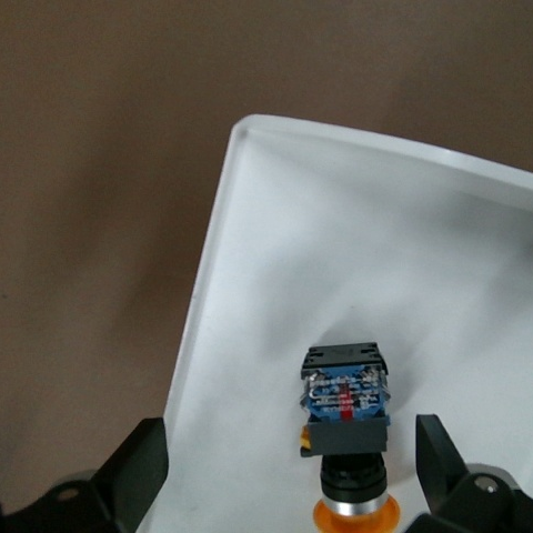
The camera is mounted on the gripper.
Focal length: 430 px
Compute the distance from the fingertips to the yellow button at x=345, y=426. Report lengths in cm. Number only.
4.4
